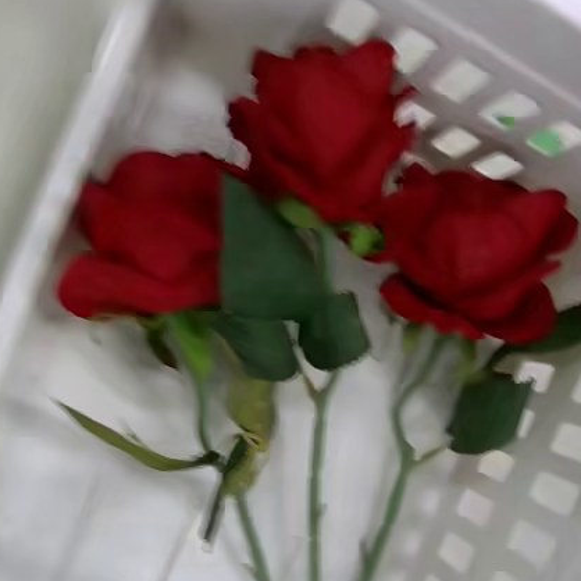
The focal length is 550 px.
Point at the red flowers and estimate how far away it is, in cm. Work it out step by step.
Pixel: (317, 185)
Opposite edges: (285, 196), (357, 46)
Apparent size = sqrt((357 - 285)^2 + (196 - 46)^2) = 166 px
Physical size ≈ 5.9 cm
Depth = focal length * physical size / apparent size = 550 * 5.9 / 166 = 19.5 cm
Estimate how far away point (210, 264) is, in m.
0.20
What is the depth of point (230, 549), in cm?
28.1
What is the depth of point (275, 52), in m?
0.24
